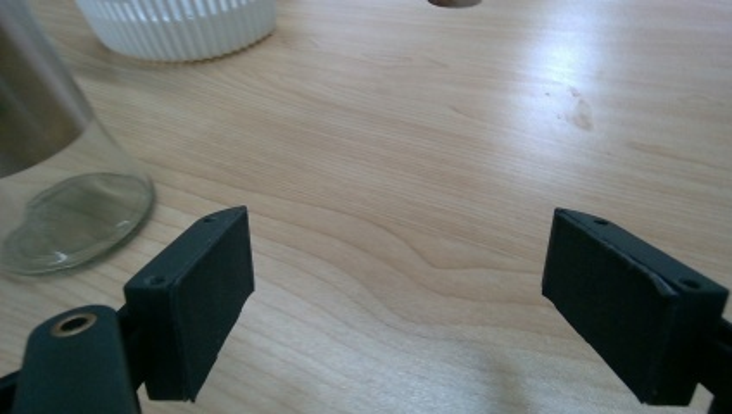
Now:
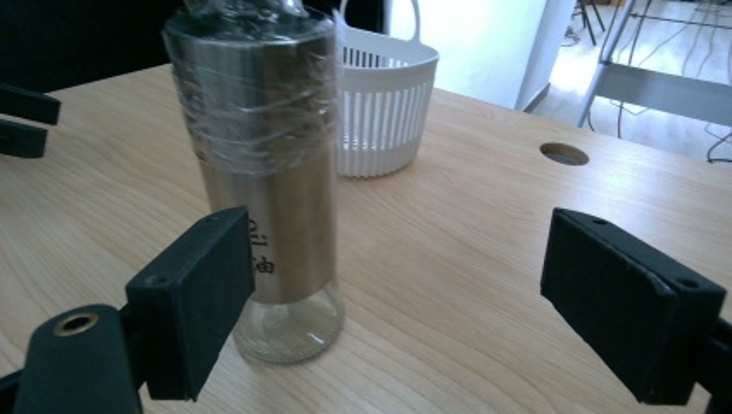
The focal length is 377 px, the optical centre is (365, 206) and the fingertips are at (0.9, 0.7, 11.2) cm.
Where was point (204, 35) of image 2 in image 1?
out of view
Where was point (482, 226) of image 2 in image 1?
[348, 82]
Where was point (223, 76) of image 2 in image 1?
out of view
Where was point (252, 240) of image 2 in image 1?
out of view
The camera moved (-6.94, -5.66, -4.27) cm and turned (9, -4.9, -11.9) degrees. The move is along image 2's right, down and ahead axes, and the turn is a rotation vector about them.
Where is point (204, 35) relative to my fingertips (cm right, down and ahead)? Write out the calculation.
In image 1: out of view, so can't triangulate
Depth: about 10.7 cm
Right of the camera = (x - centre x) * depth / focal length = (204 - 365) * 10.7 / 377 = -4.6 cm
Down from the camera = (y - centre y) * depth / focal length = (35 - 206) * 10.7 / 377 = -4.9 cm
Offset = (right, down, depth) - fingertips = (-4.6, -4.9, 10.7) - (0.9, 0.7, 11.2) = (-5.5, -5.6, -0.5) cm
Is that point where the fingertips would close? no
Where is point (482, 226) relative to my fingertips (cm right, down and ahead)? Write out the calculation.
In image 1: (348, 82)
Lens distortion: small
Without the rotation = (348, 82) rotated by (-9, 4.9, 11.9) degrees = (399, 147)
Parallax in x = 399 - 482 = -83 px
Pixels from centre = 399 - 365 = 34 px
Depth = (focal length * move right - pixels from centre * move ahead) / parallax = (377 * (-6.94) - 34 * (-4.27)) / (-83) = (-2616.38 - (-145.18)) / (-83) = -2471.2 / (-83) = 29.8 cm
Right of the camera = (x - centre x) * depth / focal length = (482 - 365) * 29.8 / 377 = 9.2 cm
Down from the camera = (y - centre y) * depth / focal length = (226 - 206) * 29.8 / 377 = 1.6 cm
Offset = (right, down, depth) - fingertips = (9.2, 1.6, 29.8) - (0.9, 0.7, 11.2) = (8.3, 0.9, 18.6) cm
Is that point where the fingertips would close? no
